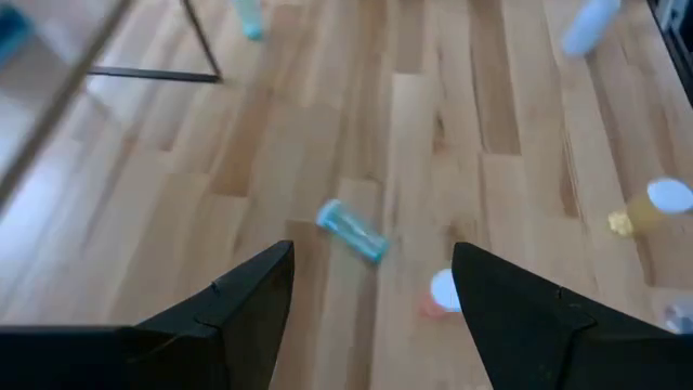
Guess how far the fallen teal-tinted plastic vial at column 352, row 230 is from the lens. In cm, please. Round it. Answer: 30 cm
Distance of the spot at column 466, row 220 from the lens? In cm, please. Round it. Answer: 32 cm
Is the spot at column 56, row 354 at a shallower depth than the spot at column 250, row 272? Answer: Yes
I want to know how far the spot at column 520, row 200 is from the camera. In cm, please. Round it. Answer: 33 cm
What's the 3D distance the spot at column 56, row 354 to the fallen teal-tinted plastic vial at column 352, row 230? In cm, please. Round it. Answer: 27 cm
